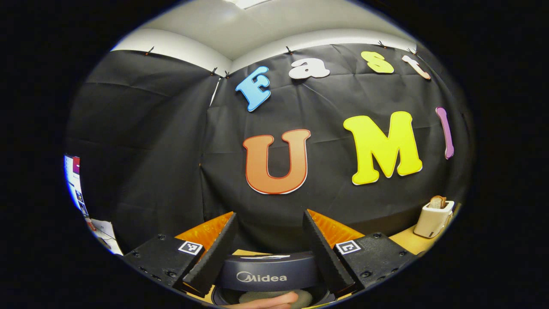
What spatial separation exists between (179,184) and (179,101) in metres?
0.554

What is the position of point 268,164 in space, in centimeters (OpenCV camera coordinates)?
(-2.3, 4.1, 55.4)

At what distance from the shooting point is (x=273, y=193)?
0.514 meters

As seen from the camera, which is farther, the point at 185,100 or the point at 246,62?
the point at 246,62

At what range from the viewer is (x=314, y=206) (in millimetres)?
456

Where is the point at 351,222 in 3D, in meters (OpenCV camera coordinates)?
(0.289, 0.283, 0.391)

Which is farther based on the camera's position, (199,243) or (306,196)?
(306,196)

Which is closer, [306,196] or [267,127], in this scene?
[306,196]

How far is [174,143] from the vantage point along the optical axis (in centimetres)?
57.3

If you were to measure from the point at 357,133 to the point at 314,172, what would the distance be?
9.40 inches

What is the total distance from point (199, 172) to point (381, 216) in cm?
87.4

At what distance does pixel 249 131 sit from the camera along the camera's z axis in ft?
2.108

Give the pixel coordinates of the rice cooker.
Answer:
(268, 275)

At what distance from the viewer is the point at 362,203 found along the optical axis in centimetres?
39.3

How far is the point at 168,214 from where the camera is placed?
450 millimetres

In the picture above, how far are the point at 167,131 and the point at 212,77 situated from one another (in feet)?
2.000

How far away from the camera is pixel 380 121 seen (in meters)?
0.391

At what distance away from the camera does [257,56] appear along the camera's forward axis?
1.077 meters
